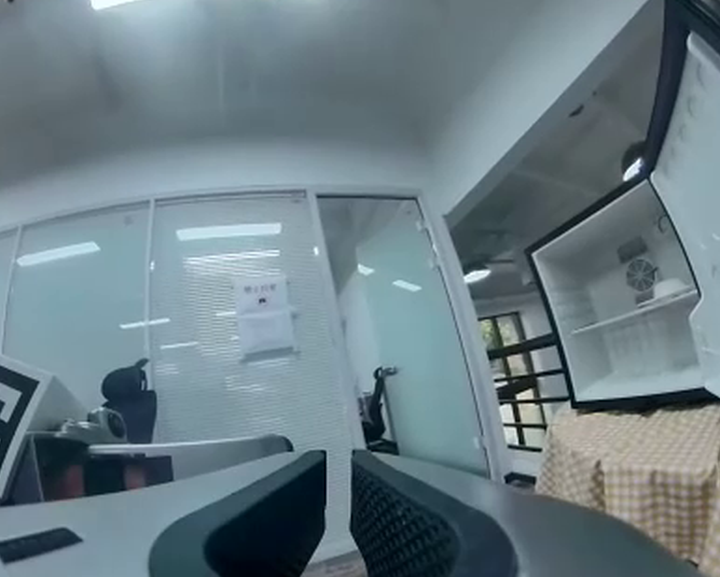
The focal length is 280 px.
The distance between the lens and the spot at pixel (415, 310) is 2.26 metres.
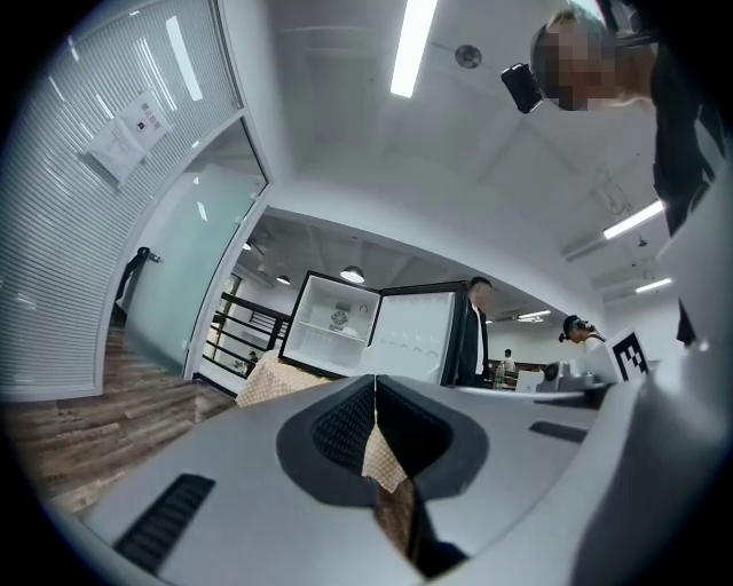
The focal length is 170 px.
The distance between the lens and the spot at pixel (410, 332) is 0.59 metres.
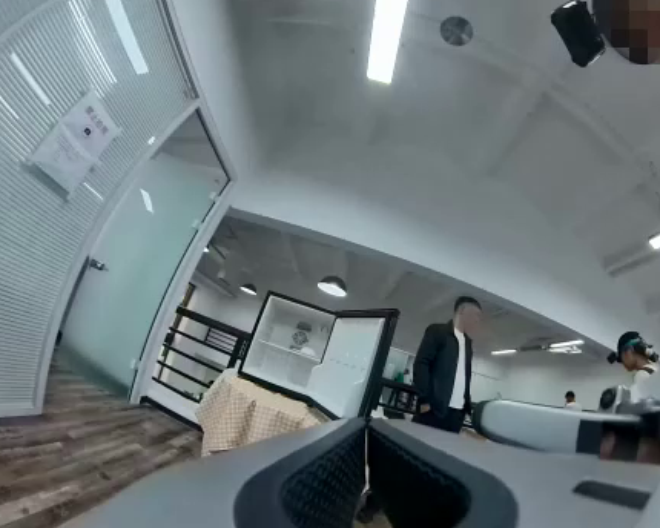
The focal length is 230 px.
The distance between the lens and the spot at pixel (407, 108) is 2.04 metres.
